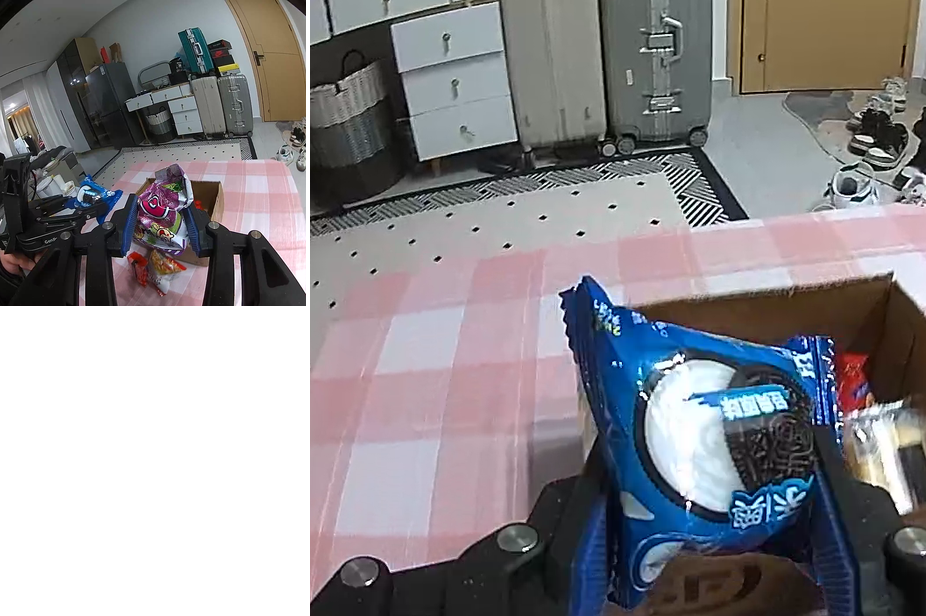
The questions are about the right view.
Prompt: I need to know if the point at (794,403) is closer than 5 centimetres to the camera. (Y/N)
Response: N

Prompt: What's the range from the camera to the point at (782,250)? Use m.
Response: About 0.596 metres from the camera.

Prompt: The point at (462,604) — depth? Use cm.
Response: About 6.8 centimetres from the camera.

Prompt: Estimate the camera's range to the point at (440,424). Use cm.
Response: 44.8 centimetres or so.

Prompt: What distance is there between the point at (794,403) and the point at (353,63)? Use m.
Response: Around 2.314 metres, point to point.

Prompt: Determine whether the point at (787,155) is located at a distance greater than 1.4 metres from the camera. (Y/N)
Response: Y

